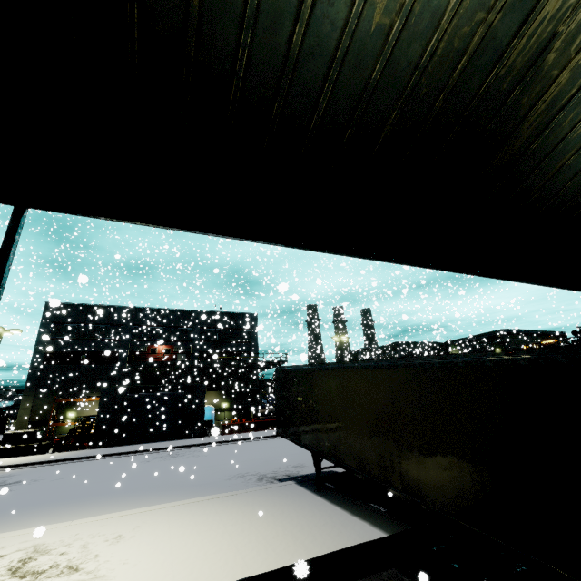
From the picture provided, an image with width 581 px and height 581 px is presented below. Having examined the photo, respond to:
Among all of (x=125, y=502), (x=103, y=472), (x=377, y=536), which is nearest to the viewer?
(x=377, y=536)

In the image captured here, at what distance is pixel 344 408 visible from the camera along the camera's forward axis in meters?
8.20

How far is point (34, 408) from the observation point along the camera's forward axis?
2962 centimetres

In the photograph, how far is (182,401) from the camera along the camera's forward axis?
28.2 meters

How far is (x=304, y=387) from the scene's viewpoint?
417 inches

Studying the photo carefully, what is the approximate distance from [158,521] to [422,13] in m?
11.4

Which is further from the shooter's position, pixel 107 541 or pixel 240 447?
pixel 240 447

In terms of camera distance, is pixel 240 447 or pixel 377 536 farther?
pixel 240 447

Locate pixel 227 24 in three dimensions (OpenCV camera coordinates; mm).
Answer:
(-581, -2446, 2676)

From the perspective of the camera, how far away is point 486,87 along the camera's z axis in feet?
11.7

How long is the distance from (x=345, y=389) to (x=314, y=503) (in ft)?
11.4

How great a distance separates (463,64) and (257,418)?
38905 mm

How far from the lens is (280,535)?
21.6 feet

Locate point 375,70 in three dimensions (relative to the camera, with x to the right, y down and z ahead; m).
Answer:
(0.93, -2.41, 3.19)

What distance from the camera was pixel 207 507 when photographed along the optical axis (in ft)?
28.4

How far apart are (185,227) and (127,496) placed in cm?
1242

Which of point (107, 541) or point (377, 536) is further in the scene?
point (107, 541)

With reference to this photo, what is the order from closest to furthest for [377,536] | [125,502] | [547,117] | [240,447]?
[547,117] < [377,536] < [125,502] < [240,447]

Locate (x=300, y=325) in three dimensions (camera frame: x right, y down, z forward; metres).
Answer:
(0.47, 1.58, 13.09)

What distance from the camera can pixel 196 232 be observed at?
430cm

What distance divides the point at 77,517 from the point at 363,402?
991 cm

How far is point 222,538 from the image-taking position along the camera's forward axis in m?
6.60

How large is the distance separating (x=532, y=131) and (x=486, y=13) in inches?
75.1
